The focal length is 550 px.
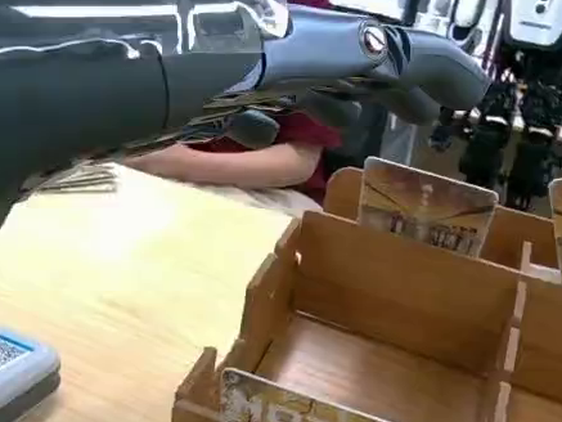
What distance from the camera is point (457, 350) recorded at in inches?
9.54

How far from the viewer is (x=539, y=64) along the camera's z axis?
70.02 inches

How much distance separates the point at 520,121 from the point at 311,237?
6.017ft

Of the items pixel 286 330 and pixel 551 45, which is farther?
pixel 551 45

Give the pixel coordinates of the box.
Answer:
[512,367]

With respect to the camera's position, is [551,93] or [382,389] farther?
[551,93]

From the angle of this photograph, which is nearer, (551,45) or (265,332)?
(265,332)

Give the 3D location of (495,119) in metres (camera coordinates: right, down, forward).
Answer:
(0.757, -0.324, 1.894)

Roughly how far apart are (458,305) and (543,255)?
46 mm

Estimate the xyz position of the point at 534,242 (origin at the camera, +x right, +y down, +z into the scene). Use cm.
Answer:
(11.4, 1.4, 23.7)

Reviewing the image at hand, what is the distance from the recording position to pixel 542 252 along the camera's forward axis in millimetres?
237

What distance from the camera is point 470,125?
1989 mm

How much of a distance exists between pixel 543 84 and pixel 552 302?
1.817 meters

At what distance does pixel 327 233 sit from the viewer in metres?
0.247

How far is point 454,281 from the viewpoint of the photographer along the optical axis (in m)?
0.229

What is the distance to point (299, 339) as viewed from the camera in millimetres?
257

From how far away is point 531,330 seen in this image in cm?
22.2
